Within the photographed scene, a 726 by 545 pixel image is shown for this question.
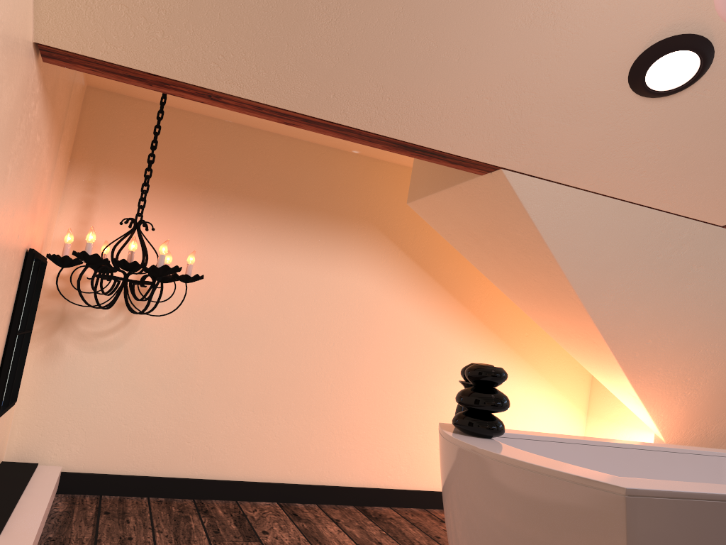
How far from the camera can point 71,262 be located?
2535 mm

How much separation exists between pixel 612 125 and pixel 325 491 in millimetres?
2299

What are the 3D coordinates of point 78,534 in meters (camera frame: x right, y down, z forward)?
(-1.10, 0.92, 2.44)

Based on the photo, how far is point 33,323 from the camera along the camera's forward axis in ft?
8.76

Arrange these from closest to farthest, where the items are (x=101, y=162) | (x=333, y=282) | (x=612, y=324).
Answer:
1. (x=612, y=324)
2. (x=101, y=162)
3. (x=333, y=282)

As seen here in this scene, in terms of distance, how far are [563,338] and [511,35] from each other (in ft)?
5.77

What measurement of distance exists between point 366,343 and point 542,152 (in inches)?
63.4

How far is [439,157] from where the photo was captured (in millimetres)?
2221

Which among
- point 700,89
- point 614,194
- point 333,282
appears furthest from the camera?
point 333,282

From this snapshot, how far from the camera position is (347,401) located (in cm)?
343

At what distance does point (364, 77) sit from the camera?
6.20ft

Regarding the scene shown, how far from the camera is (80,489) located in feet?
9.64

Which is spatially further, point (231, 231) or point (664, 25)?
point (231, 231)

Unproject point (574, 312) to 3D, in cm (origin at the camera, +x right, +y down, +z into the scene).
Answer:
(96, 7, 284)

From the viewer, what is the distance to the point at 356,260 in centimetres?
346

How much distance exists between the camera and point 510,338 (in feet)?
12.5

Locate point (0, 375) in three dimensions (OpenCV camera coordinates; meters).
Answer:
(-1.31, 0.28, 2.27)

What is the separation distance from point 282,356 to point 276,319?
20 centimetres

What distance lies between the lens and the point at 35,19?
1.67 meters

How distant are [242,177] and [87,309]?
1.00 m

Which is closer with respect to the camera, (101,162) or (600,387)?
(101,162)

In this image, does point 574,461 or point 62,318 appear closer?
point 574,461

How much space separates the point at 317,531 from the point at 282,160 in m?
1.87
